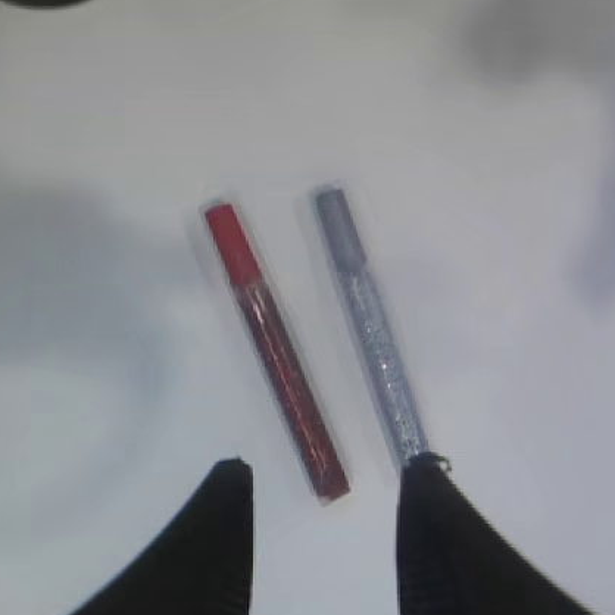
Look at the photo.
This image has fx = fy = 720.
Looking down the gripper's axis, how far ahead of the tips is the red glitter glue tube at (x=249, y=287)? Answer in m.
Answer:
Something like 0.179 metres.
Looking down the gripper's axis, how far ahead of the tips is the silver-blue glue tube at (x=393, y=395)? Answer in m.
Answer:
Something like 0.175 metres.
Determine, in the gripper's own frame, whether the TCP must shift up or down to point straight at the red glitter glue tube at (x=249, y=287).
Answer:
Go down.
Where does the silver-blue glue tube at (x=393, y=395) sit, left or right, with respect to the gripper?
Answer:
I'd say right.
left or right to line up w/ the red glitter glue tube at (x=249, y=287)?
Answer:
That's left.
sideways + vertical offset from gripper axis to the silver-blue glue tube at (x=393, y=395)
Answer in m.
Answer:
Go 0.030 metres to the right and 0.068 metres down.
